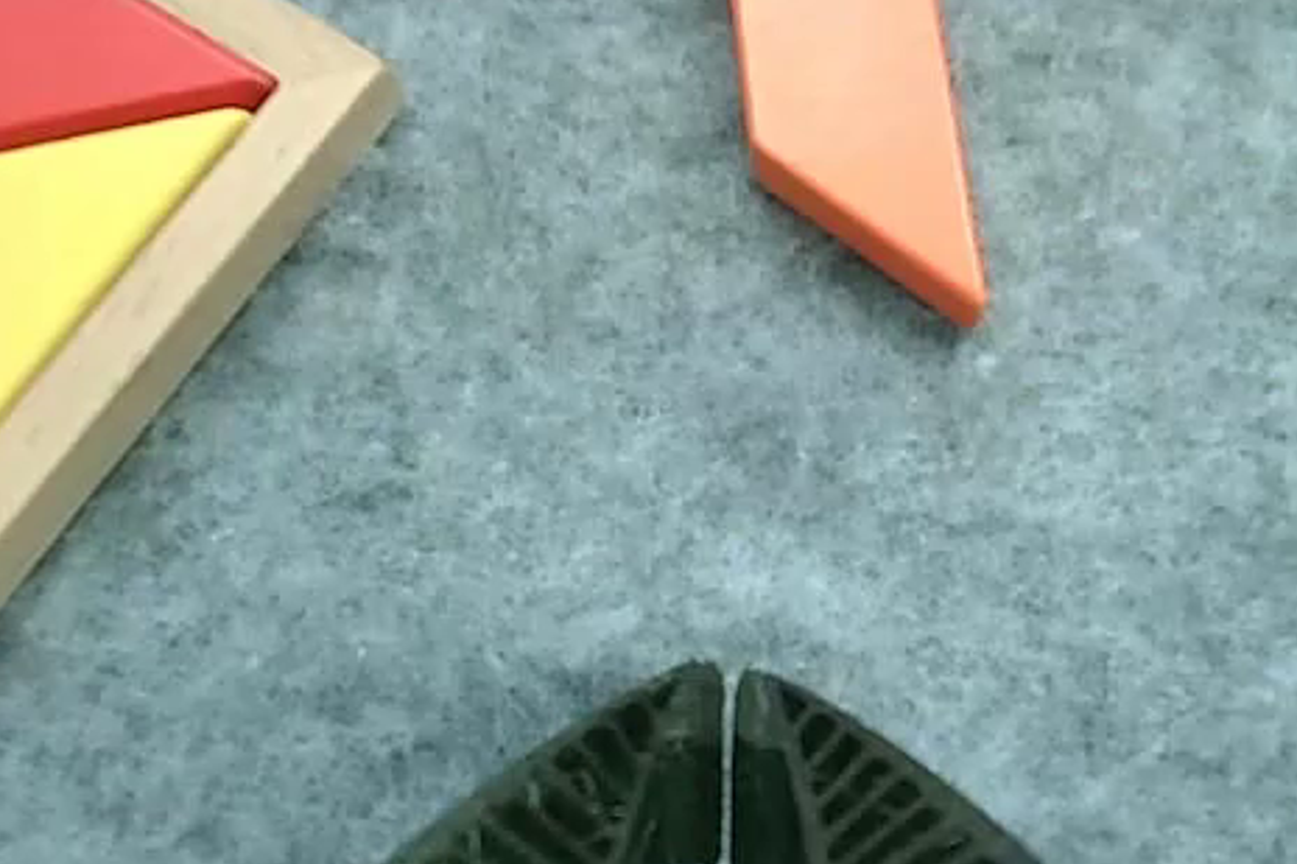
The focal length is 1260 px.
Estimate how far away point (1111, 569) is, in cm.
14.6
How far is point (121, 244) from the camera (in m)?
0.150
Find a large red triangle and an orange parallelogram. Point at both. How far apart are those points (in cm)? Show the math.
Large red triangle: pixel (9, 48), depth ~ 15.6 cm
Orange parallelogram: pixel (856, 146), depth ~ 15.2 cm
Gap across the image ~ 10.6 cm
Depth gap = 15.6 - 15.2 = 0.4 cm
Total distance = sqrt(gap across the image**2 + depth gap**2) = sqrt(10.6**2 + 0.4**2) = 10.6 cm
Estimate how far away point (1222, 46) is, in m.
0.165
